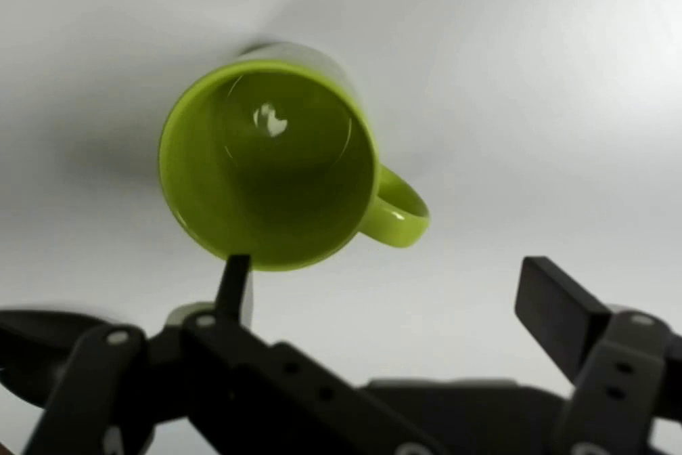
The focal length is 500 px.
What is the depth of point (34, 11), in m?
0.27
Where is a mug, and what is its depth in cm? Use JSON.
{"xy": [279, 185], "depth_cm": 28.5}
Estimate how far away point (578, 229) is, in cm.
29.0
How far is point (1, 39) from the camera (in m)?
0.27
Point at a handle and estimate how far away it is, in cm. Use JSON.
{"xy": [396, 223], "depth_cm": 21.1}
